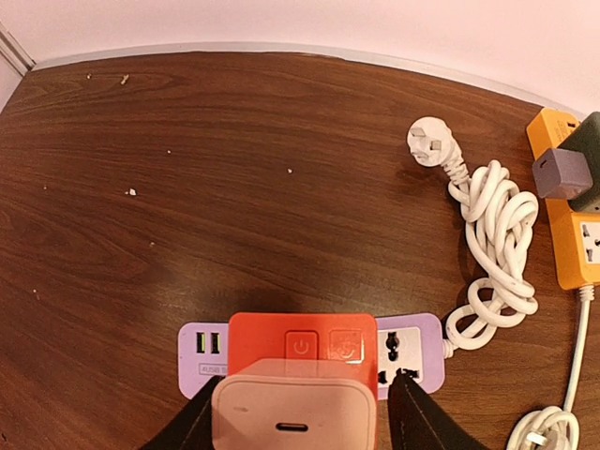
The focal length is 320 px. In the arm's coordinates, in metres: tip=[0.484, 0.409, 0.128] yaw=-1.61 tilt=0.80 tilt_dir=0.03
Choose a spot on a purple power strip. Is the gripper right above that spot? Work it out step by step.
Purple power strip: at (202, 341)
Spot straight below the gripper: (309, 392)
Gap right in the image ≈ -0.069 m
Gap up in the image ≈ 0.016 m
Image right, in the arm's axes = (cos(yaw), sin(yaw)) = (cos(-1.61), sin(-1.61)) = (-0.039, -0.999)
Image up, in the arm's axes = (-sin(yaw), cos(yaw)) = (0.999, -0.039)
Move = gap right × image right + gap up × image up = -0.069 × (-0.039, -0.999) + 0.016 × (0.999, -0.039) = (0.019, 0.068) m
New position = tip + move = (0.484, 0.409) + (0.019, 0.068) = (0.503, 0.477) m
Length of the move = √(0.019² + 0.068²) = 0.071 m
Lined up (within 0.02 m)? 0.071 ≥ 0.02, so no
